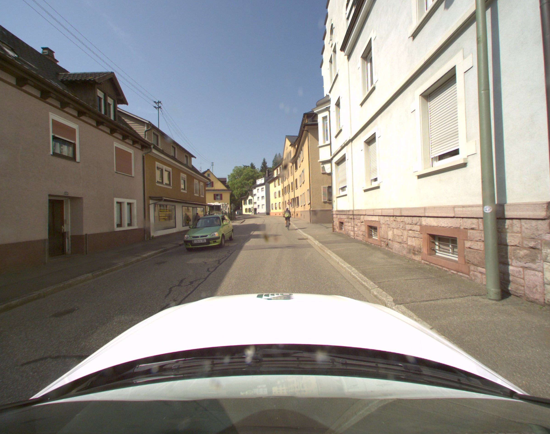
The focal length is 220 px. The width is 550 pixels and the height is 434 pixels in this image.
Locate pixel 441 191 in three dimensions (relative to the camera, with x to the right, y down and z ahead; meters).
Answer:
(3.41, -0.52, 4.58)

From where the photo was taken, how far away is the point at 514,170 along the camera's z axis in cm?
318

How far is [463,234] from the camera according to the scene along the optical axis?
406 centimetres

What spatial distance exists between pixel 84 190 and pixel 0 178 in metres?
2.68

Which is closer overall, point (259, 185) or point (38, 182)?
point (38, 182)

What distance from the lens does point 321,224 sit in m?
20.5

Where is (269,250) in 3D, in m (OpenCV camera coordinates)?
(-0.21, 1.25, 8.39)

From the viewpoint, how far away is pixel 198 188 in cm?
2245

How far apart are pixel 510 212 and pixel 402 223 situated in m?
2.79

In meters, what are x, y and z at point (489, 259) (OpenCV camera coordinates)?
(3.08, 0.60, 3.26)

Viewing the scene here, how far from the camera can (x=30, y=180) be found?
6452mm

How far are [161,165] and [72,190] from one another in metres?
7.17

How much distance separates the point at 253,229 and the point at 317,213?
23.6 feet

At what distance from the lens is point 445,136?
15.2 ft

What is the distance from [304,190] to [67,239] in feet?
76.4

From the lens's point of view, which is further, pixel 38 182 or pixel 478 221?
pixel 38 182

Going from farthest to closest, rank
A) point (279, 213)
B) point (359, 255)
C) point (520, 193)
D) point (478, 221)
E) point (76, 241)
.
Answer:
point (279, 213)
point (76, 241)
point (359, 255)
point (478, 221)
point (520, 193)

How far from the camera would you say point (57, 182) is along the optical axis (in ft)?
23.9

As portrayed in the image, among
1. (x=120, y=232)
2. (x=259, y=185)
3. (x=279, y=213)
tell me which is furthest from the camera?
(x=259, y=185)

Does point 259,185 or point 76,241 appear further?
point 259,185

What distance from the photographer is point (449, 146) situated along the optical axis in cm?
454

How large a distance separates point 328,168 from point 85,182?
12.0 m

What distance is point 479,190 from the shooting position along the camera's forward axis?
3.34 m
